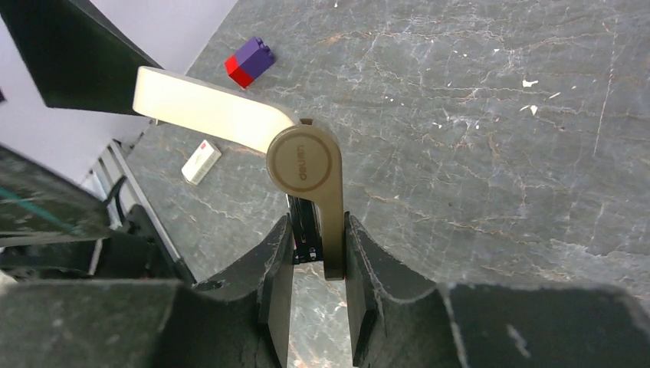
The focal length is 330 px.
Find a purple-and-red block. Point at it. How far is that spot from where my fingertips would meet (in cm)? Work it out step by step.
Where the fingertips would meet: pixel (319, 222), depth: about 15.0 cm
Purple-and-red block: pixel (251, 60), depth: about 43.7 cm
Forward = object depth - fingertip depth = 43.7 - 15.0 = 28.7 cm
Right of the fingertips: about -9.3 cm
Down from the fingertips: about -18.1 cm
Total distance = sqrt(forward^2 + right^2 + down^2) = sqrt(28.7^2 + (-9.3)^2 + (-18.1)^2) = 35.2 cm
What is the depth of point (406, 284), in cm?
7.4
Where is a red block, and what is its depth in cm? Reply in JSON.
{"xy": [238, 74], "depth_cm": 44.7}
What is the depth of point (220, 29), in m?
0.564
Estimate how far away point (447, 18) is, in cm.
33.2
